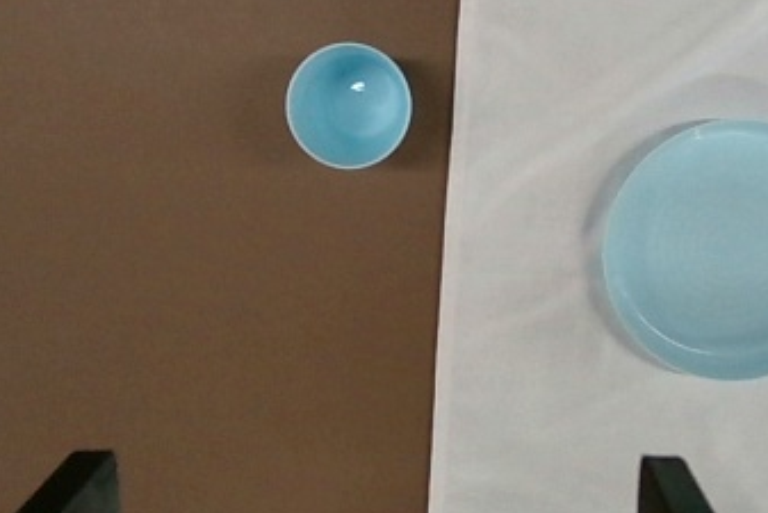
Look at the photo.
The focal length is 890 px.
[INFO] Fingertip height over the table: 47 centimeters.
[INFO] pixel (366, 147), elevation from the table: 2 centimeters.
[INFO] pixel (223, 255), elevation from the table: 0 centimeters.
